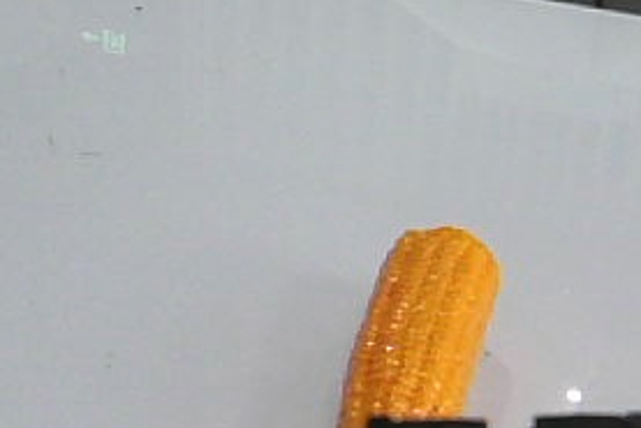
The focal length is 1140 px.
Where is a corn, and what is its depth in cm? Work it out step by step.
Location: (420, 341)
Edge pixels: (357, 334), (478, 373)
Size in the image = √((478 - 357)² + (373 - 334)²) = 127 px
Physical size ≈ 4.4 cm
Distance = focal length × physical size / size in the image = 1140 × 4.4 / 127 = 39.5 cm
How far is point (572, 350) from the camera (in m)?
0.461
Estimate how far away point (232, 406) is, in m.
0.399
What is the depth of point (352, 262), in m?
0.497
